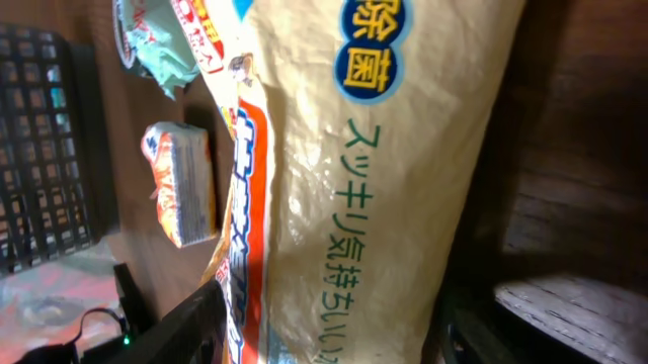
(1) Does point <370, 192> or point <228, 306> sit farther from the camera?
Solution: Point <228, 306>
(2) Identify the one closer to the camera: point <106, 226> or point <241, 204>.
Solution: Point <241, 204>
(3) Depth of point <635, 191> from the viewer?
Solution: 6.1 centimeters
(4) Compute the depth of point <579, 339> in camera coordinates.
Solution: 7.1 centimeters
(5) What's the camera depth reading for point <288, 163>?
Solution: 7.2 centimeters
